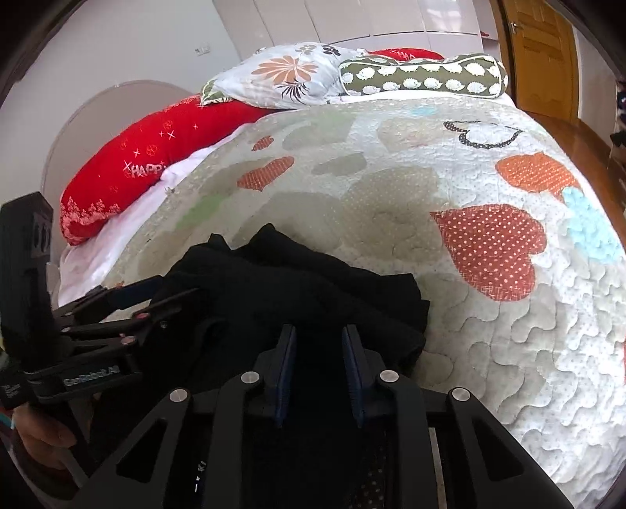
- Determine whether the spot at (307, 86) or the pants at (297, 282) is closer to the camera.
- The pants at (297, 282).
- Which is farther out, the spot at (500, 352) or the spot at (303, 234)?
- The spot at (303, 234).
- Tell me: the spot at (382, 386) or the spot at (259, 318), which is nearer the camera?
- The spot at (382, 386).
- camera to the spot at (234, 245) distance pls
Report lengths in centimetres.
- 23.6 cm.
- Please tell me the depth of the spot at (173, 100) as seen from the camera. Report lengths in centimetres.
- 124.8 cm.
